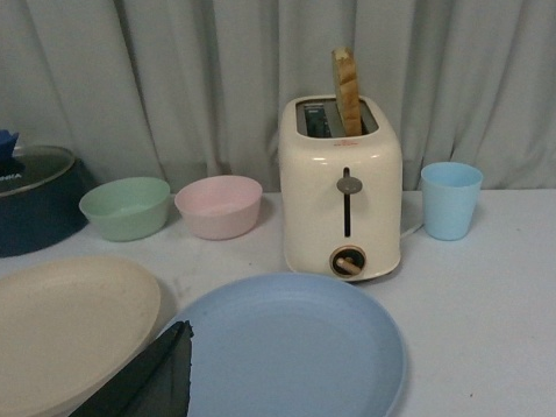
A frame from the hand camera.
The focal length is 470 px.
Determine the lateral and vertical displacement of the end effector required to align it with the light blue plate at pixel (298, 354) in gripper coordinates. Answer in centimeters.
3.3 cm left, then 25.6 cm down.
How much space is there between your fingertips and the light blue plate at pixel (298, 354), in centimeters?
34.9 cm.
